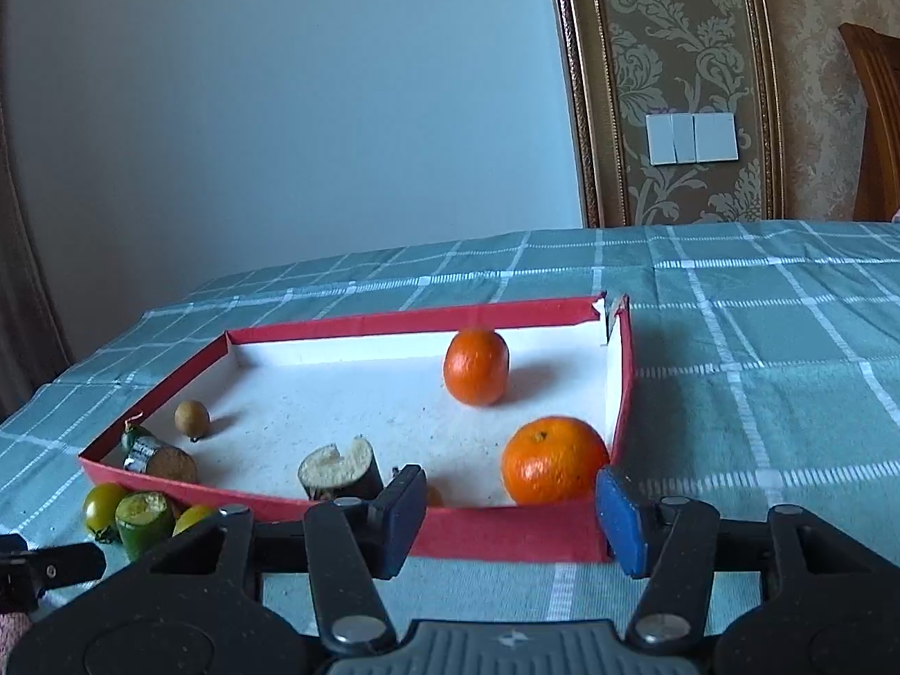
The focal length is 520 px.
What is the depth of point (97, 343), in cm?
91.5
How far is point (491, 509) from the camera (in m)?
0.171
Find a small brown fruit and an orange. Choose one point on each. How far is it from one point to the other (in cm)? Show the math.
Small brown fruit: at (192, 417), depth ≈ 28.8 cm
Orange: at (553, 458), depth ≈ 19.1 cm
Difference in the image plane ≈ 22.3 cm
Depth difference = 28.8 - 19.1 = 9.7 cm
Straight-line distance = sqrt(difference in the image plane^2 + depth difference^2) = sqrt(22.3^2 + 9.7^2) = 24.3 cm
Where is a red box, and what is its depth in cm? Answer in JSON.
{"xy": [288, 386], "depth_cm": 34.7}
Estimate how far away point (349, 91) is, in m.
0.785
